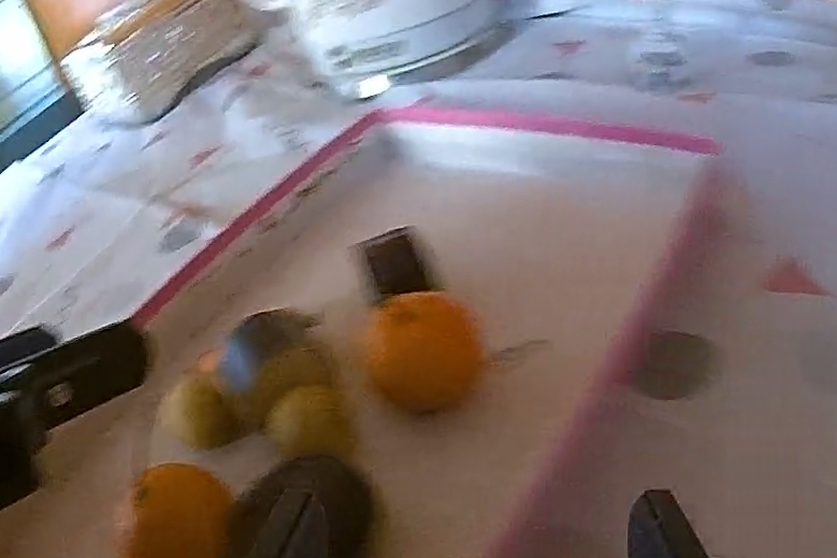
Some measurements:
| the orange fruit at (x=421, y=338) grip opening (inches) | 1.5 |
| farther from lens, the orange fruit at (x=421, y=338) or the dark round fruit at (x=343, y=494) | orange fruit |
